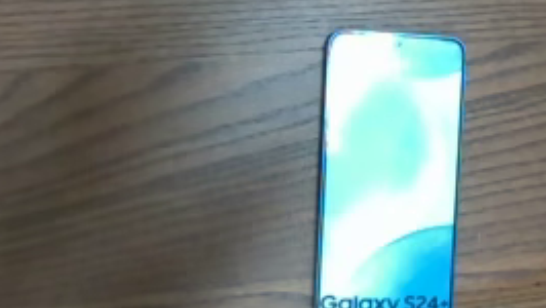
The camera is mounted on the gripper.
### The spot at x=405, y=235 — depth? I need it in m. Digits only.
0.356

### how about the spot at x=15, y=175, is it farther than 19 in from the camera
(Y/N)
N

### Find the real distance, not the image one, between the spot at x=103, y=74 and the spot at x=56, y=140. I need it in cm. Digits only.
4.1

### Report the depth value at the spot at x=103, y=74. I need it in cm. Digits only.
34.4

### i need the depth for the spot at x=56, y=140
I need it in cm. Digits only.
34.4

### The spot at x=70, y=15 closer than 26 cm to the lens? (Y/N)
N

